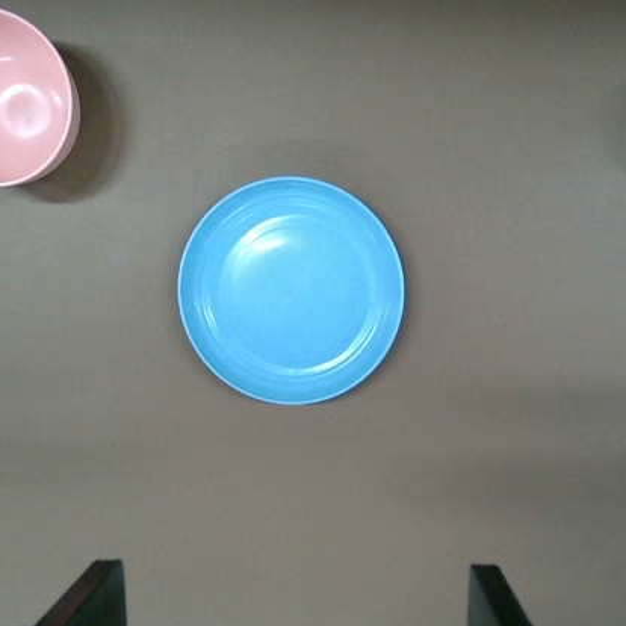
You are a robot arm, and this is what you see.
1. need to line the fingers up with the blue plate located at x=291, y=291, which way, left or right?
left
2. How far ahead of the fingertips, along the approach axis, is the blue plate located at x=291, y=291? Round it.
38 cm
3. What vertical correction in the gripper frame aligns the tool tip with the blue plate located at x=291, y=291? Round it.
up by 8 cm
